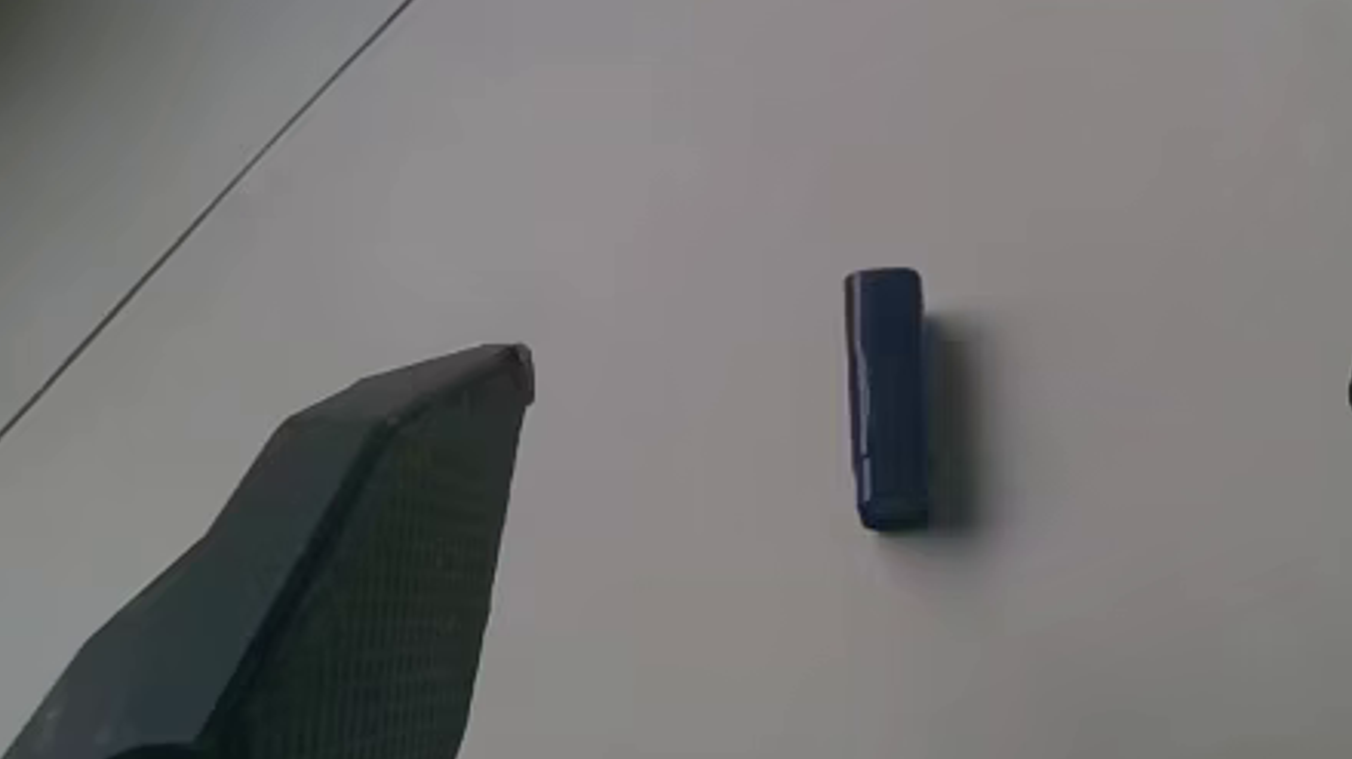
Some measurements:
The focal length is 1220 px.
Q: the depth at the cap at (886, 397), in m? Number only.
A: 0.150
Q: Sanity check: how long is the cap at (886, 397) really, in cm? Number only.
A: 3.4
